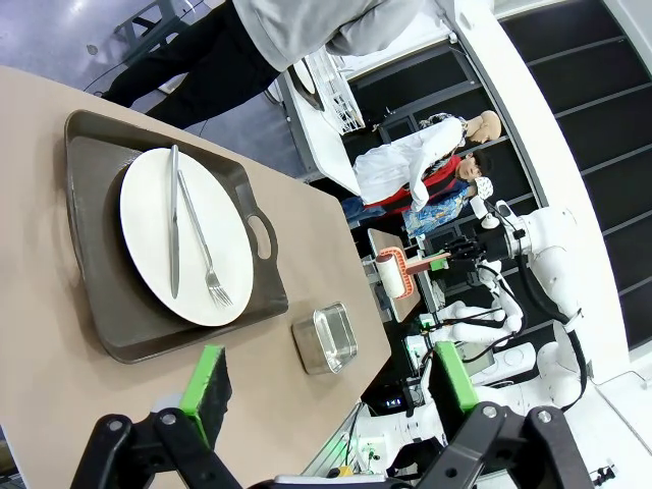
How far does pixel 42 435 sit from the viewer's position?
0.214 meters

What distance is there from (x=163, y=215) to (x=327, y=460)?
0.769 metres

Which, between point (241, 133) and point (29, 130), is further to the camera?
point (241, 133)

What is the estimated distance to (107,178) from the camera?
38.6cm

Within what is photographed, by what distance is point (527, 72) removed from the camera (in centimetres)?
366.2

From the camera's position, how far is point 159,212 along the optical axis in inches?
17.33

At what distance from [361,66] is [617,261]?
408.4 centimetres

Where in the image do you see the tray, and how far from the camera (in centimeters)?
(107,307), 33.5 centimeters

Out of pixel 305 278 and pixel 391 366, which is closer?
pixel 305 278

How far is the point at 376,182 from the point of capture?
200.8 centimetres

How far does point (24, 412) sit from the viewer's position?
0.687ft

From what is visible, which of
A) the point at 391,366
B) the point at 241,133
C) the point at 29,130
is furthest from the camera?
the point at 241,133

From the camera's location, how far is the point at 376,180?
2.003 m

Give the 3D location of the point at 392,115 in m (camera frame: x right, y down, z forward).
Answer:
(0.875, -1.733, 4.510)

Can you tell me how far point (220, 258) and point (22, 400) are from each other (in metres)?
0.349

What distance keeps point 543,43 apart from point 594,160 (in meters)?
1.609

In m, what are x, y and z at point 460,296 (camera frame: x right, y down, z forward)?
(1.800, 0.618, 4.651)

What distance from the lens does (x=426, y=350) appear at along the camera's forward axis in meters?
2.156
